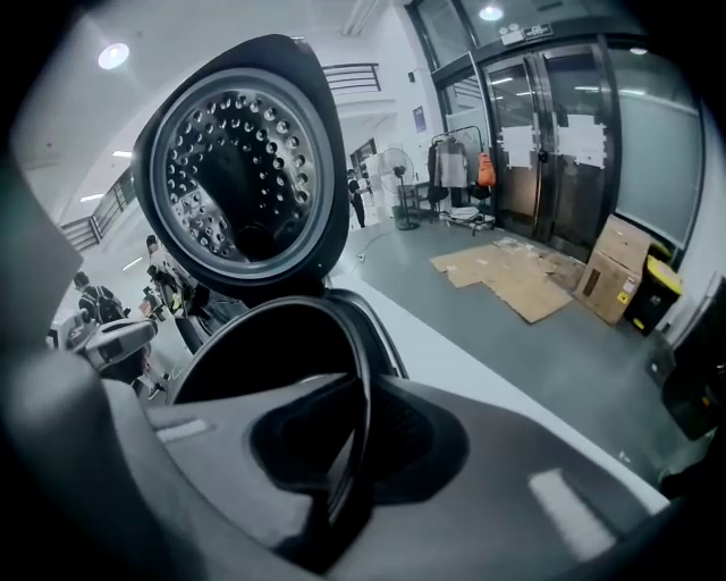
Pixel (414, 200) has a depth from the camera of 3.2 m.
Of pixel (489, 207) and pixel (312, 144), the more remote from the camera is pixel (489, 207).
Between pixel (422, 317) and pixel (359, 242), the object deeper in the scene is pixel (359, 242).
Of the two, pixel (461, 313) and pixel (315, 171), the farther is pixel (461, 313).
